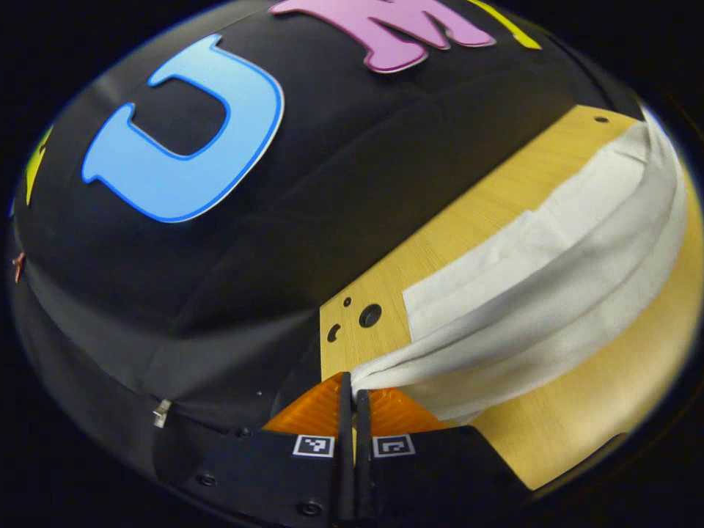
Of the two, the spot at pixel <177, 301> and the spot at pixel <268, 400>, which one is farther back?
spot at pixel <268, 400>
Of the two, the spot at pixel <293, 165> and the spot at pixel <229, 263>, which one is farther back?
spot at pixel <229, 263>
